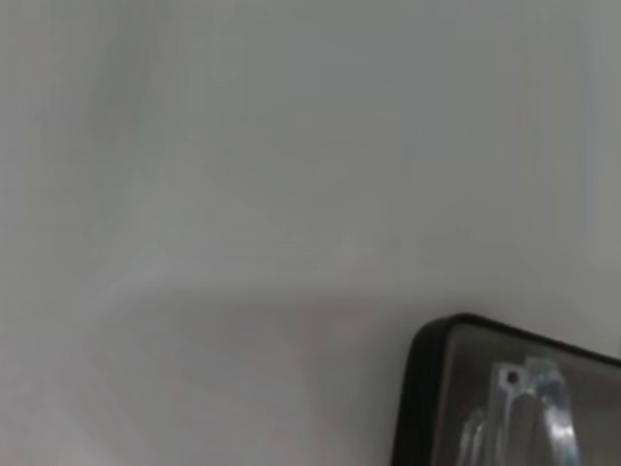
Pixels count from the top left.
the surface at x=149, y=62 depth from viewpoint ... 0.226m
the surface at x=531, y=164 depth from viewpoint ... 0.267m
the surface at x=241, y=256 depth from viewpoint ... 0.226m
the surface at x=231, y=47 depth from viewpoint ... 0.236m
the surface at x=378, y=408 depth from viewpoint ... 0.233m
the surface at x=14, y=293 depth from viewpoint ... 0.204m
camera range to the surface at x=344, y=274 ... 0.236m
